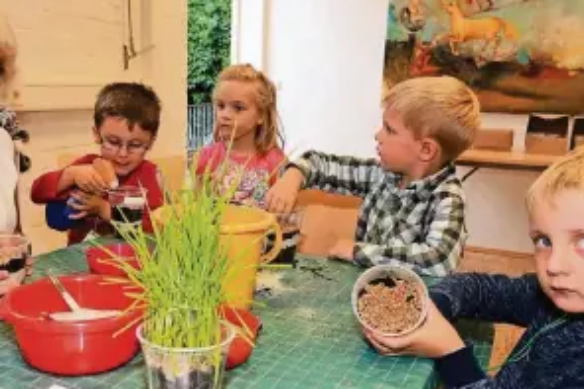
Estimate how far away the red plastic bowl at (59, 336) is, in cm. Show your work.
Edge pixels: (1, 314), (139, 314)
Real size ≈ 19.9 cm
Size in pixels = 139 - 1 = 138 px
Focal length ≈ 640 px
Distance = focal length · real size / size in pixels = 640 · 19.9 / 138 = 92.3 cm
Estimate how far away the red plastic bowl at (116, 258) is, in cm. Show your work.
Edge pixels: (86, 260), (137, 260)
Real size ≈ 10.3 cm
Size in pixels = 137 - 86 = 51 px
Distance = focal length · real size / size in pixels = 640 · 10.3 / 51 = 129.3 cm
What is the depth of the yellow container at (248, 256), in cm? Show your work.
Edge pixels: (246, 205), (246, 309)
Real size ≈ 17.9 cm
Size in pixels = 309 - 205 = 104 px
Distance = focal length · real size / size in pixels = 640 · 17.9 / 104 = 110.2 cm
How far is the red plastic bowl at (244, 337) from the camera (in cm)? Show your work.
Edge pixels: (228, 305), (231, 370)
Real size ≈ 9.8 cm
Size in pixels = √((231 - 228)² + (370 - 305)²) = 65 px
Distance = focal length · real size / size in pixels = 640 · 9.8 / 65 = 96.5 cm
